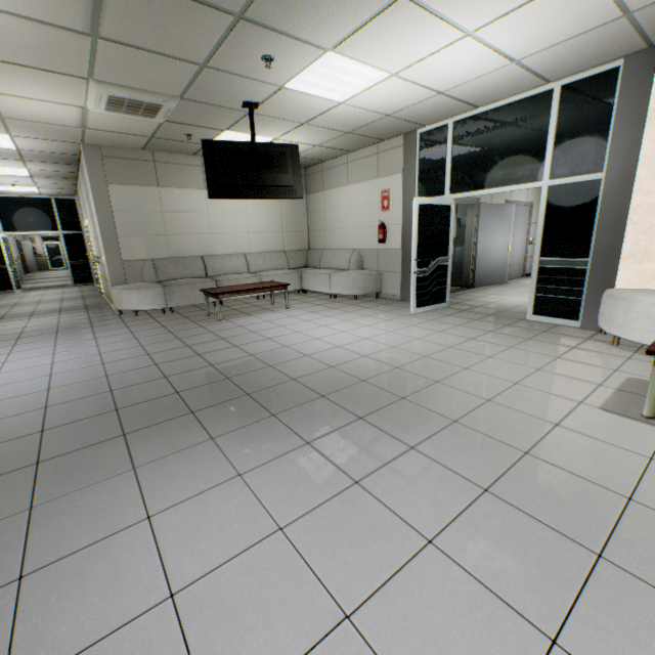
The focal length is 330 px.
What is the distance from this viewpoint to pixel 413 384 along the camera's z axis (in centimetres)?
312

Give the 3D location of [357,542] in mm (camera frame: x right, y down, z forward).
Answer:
(140, 999, 1519)

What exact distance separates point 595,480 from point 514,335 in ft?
9.69

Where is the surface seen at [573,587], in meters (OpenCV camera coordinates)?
(0.97, 1.03, 1.29)

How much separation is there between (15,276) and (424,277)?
13.8m

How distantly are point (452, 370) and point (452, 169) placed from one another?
13.6ft

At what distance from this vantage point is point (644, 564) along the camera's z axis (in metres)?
1.37

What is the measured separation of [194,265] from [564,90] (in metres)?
7.21

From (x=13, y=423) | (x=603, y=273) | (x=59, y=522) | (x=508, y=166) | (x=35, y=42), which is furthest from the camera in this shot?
(x=508, y=166)

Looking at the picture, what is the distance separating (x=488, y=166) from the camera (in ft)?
17.4

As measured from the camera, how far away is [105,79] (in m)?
3.86

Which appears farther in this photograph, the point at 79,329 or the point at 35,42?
the point at 79,329

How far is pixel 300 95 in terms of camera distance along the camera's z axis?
4504 millimetres

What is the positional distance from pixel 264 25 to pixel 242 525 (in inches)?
159

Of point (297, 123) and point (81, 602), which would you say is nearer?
point (81, 602)

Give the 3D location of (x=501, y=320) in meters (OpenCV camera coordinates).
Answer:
(2.79, -0.11, 5.24)

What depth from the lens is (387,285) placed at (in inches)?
295

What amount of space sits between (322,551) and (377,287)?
252 inches

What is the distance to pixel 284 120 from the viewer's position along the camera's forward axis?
5.40 metres

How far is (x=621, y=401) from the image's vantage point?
8.72 feet

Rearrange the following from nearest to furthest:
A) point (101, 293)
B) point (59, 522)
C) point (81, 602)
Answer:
point (81, 602)
point (59, 522)
point (101, 293)

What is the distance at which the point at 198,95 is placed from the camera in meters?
4.38

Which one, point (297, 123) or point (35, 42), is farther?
point (297, 123)
